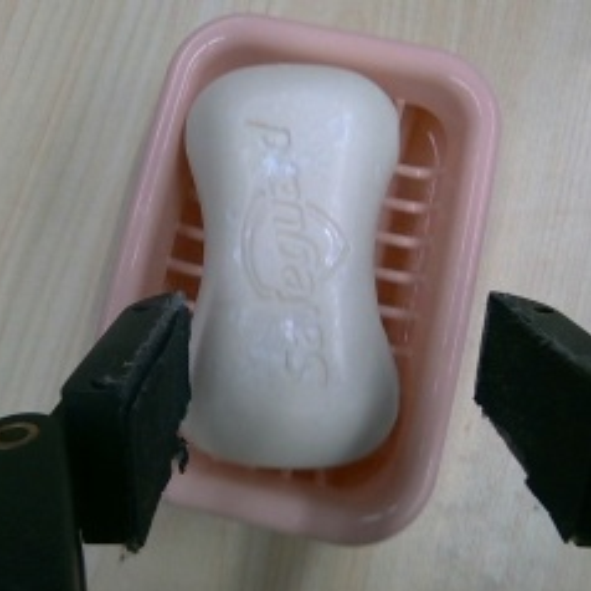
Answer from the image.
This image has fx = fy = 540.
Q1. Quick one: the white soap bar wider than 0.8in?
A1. yes

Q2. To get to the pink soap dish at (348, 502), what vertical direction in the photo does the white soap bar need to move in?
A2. down

